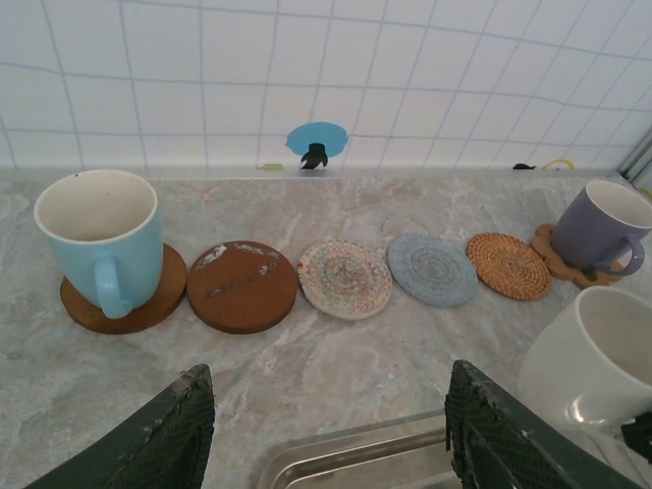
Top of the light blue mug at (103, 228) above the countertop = 0.12 m
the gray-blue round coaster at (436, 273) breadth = 0.11 m
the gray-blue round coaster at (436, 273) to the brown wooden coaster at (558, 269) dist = 0.17 m
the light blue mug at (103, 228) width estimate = 0.08 m
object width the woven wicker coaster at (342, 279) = 0.10 m
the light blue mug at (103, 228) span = 0.12 m
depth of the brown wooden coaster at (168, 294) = 0.37 m
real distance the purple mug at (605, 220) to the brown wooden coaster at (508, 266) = 0.12 m
